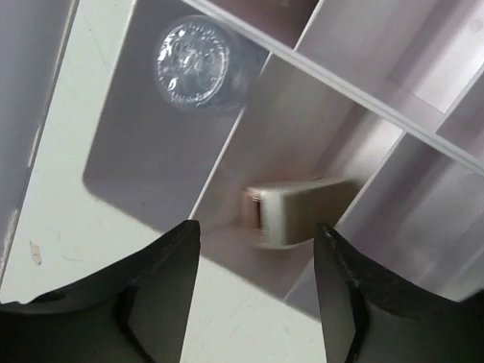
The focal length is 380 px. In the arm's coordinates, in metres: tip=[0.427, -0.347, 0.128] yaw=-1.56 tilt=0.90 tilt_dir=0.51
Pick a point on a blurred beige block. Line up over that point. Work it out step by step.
Blurred beige block: pixel (300, 211)
Going straight down, the gripper lands at: (273, 223)
Gap right in the image ≈ 0.009 m
Gap up in the image ≈ 0.005 m
Image right, in the arm's axes = (cos(yaw), sin(yaw)) = (cos(-1.56), sin(-1.56)) = (0.011, -1.000)
Image up, in the arm's axes = (-sin(yaw), cos(yaw)) = (1.000, 0.011)
Move = gap right × image right + gap up × image up = 0.009 × (0.011, -1.000) + 0.005 × (1.000, 0.011) = (0.005, -0.009) m
Goal = tip + move = (0.427, -0.347) + (0.005, -0.009) = (0.432, -0.356) m
Distance to move = √(0.005² + (-0.009)²) = 0.010 m
Lined up before the move (within 0.02 m)? 0.010 < 0.02, so yes
